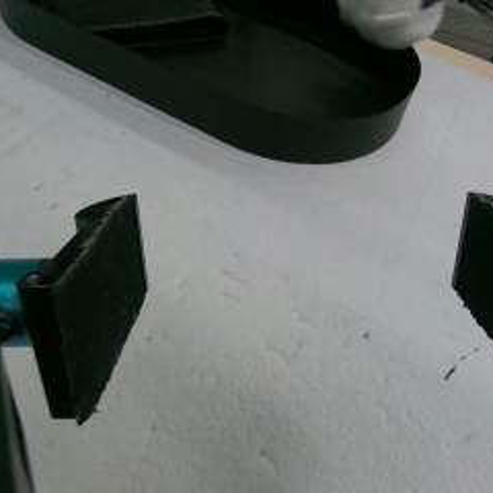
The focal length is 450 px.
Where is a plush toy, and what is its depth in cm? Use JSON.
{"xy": [393, 23], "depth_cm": 27.0}
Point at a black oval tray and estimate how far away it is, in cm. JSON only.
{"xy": [290, 89], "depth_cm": 28.7}
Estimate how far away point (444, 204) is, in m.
0.241
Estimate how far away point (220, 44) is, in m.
0.309
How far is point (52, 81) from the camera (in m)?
0.258
